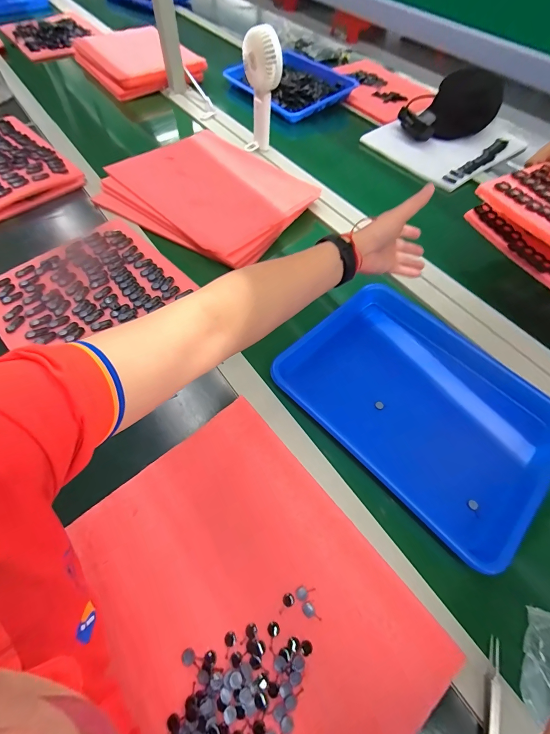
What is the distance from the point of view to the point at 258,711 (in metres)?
0.26

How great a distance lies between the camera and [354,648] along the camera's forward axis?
28.9cm

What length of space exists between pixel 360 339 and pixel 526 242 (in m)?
0.25

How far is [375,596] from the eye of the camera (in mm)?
307

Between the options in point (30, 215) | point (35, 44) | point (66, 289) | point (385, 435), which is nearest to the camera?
point (385, 435)

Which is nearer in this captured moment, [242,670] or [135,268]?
[242,670]

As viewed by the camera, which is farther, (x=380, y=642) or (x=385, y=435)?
(x=385, y=435)

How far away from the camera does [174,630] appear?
0.955ft

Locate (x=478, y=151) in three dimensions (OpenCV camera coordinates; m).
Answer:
(0.493, -0.521, 0.748)

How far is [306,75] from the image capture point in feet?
2.94

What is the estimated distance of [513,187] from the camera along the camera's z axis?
0.41 m

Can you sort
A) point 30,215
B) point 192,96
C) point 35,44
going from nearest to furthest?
point 30,215 < point 192,96 < point 35,44

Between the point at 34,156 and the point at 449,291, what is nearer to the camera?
the point at 449,291

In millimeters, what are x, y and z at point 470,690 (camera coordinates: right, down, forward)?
(175, 290, 277)

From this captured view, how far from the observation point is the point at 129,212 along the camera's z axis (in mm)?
587

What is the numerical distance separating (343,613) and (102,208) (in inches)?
29.30

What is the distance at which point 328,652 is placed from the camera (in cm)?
28.5

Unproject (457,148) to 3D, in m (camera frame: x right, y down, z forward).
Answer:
(0.447, -0.534, 0.756)

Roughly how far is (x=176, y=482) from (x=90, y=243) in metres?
0.45

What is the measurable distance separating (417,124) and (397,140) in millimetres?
50

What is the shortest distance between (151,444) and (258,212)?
441 mm

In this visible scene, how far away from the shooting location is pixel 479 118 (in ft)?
2.60

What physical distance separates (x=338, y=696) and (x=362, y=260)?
44.6cm
